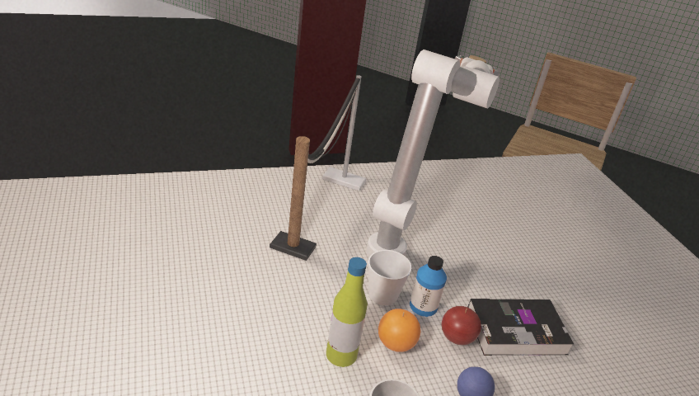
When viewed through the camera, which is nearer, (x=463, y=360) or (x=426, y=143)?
(x=463, y=360)

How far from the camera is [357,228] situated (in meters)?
1.445

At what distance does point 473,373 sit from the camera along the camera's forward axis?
1040mm

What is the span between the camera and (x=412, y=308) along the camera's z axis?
1237 millimetres

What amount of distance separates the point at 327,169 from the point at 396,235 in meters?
0.384

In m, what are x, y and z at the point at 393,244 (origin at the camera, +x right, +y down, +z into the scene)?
(0.100, 0.105, 1.332)

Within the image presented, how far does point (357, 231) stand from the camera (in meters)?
1.437

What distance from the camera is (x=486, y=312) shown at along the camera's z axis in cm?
121.6

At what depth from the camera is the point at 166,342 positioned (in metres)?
1.090

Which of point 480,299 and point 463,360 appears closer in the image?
point 463,360

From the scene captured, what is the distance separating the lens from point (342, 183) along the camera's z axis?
5.203ft

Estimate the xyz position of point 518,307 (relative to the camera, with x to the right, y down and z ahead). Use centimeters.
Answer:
(35.7, 23.0, 124.0)

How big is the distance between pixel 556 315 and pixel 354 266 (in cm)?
51.4

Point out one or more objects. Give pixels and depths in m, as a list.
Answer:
- cup (388,268): 1.271 m
- book (520,327): 1.191 m
- ball (476,382): 1.028 m
- bottle (348,317): 1.021 m

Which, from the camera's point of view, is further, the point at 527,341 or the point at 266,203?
the point at 266,203

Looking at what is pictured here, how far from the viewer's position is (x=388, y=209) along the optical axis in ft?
4.185

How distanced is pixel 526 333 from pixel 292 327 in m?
0.468

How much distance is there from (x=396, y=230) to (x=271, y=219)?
12.58 inches
